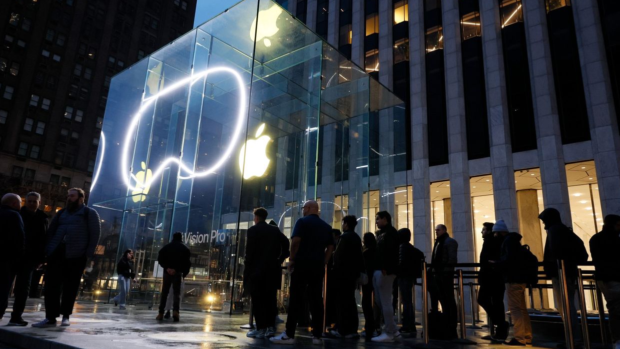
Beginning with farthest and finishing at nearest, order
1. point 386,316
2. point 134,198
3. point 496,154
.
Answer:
point 496,154
point 134,198
point 386,316

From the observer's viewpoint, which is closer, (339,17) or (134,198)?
(134,198)

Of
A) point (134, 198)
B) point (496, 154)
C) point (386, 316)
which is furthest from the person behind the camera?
point (496, 154)

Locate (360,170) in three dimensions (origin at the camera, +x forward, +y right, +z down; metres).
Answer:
(13.70, 1.75, -0.12)

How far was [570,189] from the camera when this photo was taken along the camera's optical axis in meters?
19.6

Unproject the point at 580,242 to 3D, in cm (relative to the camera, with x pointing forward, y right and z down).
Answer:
(513, 355, 89)

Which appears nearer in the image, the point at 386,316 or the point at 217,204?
the point at 386,316

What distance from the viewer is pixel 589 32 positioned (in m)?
17.5

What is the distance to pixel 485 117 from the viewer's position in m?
19.9

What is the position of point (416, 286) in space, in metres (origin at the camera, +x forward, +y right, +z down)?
(18.55, 5.05, 5.29)

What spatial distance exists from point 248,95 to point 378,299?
6.10 metres

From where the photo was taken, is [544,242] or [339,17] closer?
[544,242]

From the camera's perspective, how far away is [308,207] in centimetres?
532

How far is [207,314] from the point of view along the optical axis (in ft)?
29.2

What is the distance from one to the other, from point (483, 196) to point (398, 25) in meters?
11.8

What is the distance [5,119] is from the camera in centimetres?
4355

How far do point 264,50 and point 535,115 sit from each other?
46.7ft

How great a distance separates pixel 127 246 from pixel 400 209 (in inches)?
591

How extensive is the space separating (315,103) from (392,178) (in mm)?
5048

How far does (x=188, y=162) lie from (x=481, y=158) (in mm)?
14861

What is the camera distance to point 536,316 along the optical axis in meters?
6.91

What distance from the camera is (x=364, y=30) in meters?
26.5

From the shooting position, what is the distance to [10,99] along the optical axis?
44.3 metres
